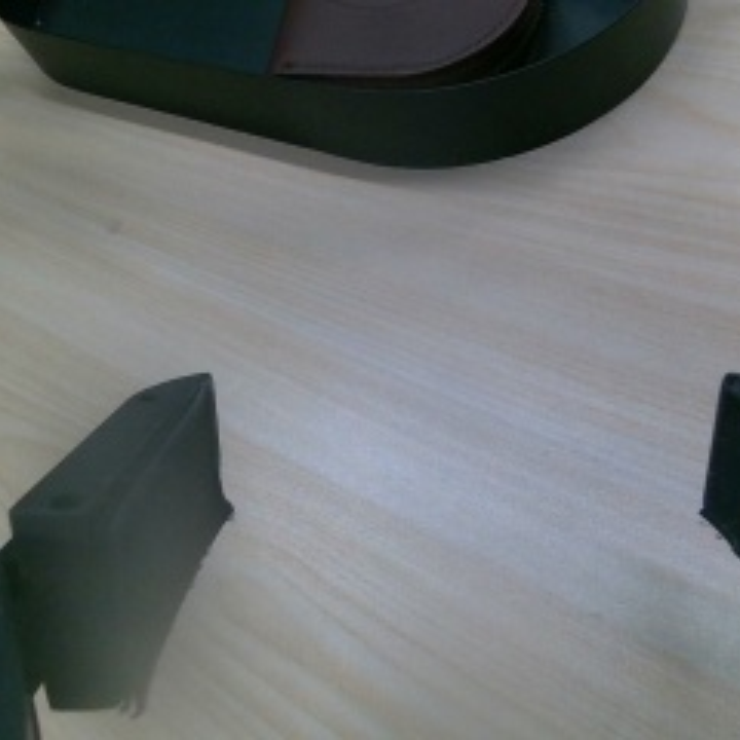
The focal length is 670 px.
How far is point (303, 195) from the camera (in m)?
0.216
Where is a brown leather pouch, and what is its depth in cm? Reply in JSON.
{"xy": [362, 41], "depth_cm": 20.1}
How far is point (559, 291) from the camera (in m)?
0.178
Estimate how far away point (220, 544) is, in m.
0.166
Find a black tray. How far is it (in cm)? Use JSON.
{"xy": [118, 50], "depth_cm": 23.2}
